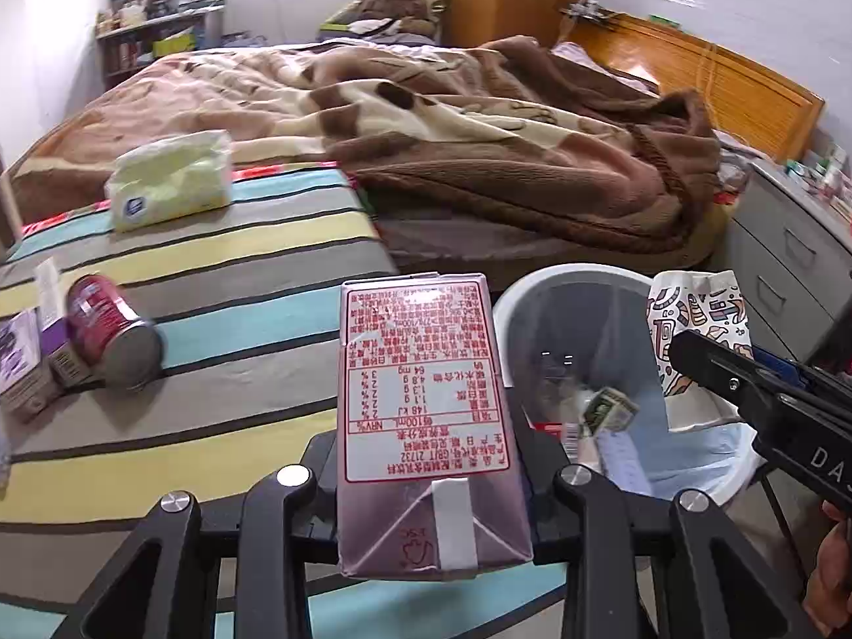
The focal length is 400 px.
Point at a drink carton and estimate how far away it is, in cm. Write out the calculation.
Location: (425, 412)
Endpoints: (337, 429), (510, 425)
Span in pixels = sqrt((510 - 337)**2 + (429 - 425)**2) = 173 px
Physical span ~ 3.7 cm
Distance from the camera = focal length * physical span / span in pixels = 400 * 3.7 / 173 = 8.6 cm
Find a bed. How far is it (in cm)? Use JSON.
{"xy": [442, 124], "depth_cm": 70.0}
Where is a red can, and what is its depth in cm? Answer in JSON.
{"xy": [114, 333], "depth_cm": 17.8}
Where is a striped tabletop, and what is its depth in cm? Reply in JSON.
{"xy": [232, 294], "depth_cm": 27.8}
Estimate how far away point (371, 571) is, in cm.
6.3
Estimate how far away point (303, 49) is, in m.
1.25
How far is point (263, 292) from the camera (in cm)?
28.5
